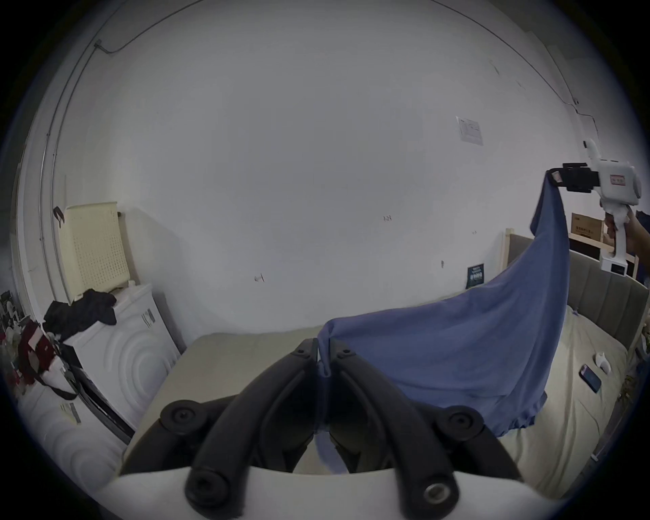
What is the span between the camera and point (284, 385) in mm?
66

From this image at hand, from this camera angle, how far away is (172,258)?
812 mm

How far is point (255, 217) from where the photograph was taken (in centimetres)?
80.7

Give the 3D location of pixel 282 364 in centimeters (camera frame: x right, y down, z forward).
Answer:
(-2.0, 4.9, 8.0)

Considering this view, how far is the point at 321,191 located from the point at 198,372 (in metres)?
0.937

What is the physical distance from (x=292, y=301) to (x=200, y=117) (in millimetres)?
1050

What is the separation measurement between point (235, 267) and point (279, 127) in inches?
26.90

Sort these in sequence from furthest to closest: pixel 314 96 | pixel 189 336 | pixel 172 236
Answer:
pixel 189 336 → pixel 172 236 → pixel 314 96

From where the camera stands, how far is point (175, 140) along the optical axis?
2.127ft

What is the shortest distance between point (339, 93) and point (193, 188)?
829mm

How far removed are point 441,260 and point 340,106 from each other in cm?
95.9

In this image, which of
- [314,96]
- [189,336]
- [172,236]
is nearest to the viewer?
[314,96]

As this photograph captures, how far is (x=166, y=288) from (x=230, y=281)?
0.451 meters

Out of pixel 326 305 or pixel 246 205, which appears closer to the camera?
pixel 246 205

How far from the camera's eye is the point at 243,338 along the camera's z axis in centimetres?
83.9

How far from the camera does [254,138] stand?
709mm

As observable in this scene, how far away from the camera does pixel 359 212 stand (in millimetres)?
845

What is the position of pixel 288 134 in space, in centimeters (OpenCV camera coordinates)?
(-16.3, -55.7, 72.2)

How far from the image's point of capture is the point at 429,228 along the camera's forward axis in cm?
89.6

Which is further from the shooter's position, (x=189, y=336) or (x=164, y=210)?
(x=189, y=336)

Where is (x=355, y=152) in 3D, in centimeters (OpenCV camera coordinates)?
(13.4, -48.8, 77.0)

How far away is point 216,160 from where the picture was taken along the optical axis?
0.716 meters
